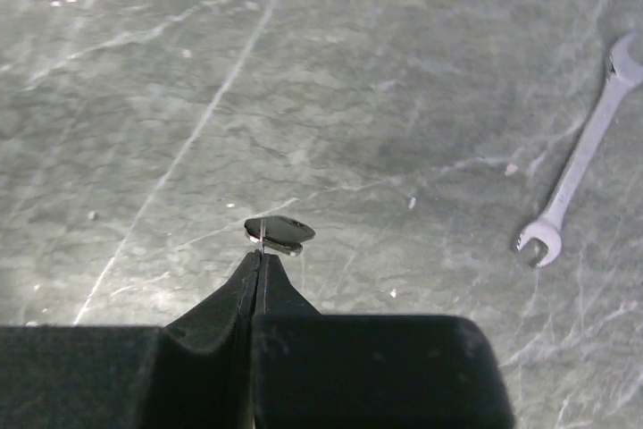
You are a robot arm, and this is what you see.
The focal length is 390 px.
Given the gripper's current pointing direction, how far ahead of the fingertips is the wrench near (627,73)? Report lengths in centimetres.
Approx. 16.7 cm
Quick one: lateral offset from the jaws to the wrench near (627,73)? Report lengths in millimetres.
249 mm to the right
